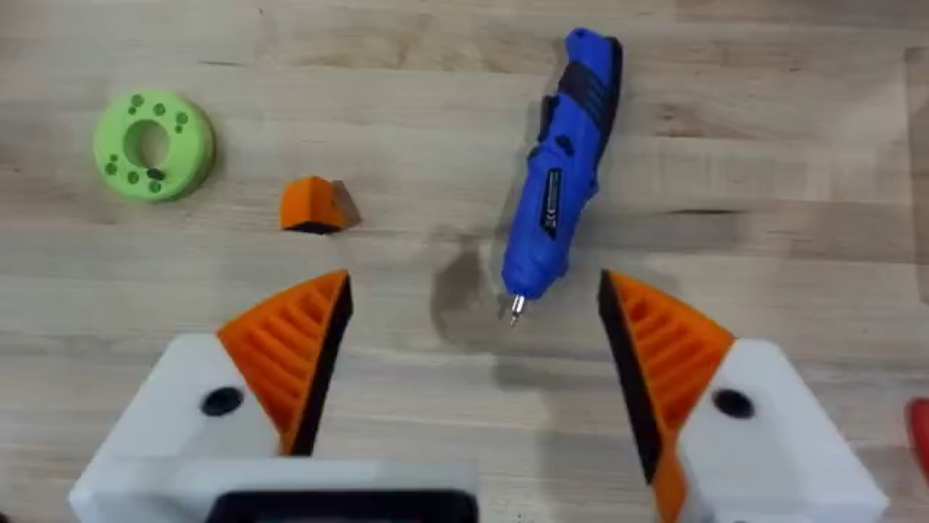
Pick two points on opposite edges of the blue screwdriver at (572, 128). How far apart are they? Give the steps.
Actual size ≈ 20.1 cm
Opposite edges: (531, 299), (596, 34)
Size in pixels = √((596 - 531)² + (299 - 34)²) = 273 px
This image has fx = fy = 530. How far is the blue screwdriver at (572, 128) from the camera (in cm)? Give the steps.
Distance = focal length · actual size / size in pixels = 530 · 20.1 / 273 = 39.0 cm
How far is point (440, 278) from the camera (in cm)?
43.0
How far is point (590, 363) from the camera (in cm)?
42.7
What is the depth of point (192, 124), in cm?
41.5
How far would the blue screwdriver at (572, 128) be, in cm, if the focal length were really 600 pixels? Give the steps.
Distance = focal length · actual size / size in pixels = 600 · 20.1 / 273 = 44.2 cm
